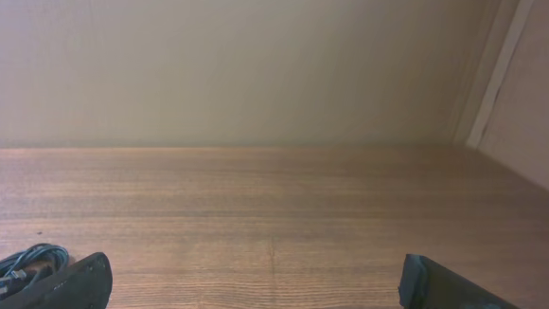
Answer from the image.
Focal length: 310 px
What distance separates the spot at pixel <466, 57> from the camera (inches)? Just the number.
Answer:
24.4
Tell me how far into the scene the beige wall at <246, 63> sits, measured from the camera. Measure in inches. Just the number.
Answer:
22.6
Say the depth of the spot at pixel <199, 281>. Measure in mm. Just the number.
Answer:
314
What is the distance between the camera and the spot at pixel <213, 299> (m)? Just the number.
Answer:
0.295
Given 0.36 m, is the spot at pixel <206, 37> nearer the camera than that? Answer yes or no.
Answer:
no
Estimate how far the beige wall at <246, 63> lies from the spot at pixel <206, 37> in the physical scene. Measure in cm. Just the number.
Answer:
8.4
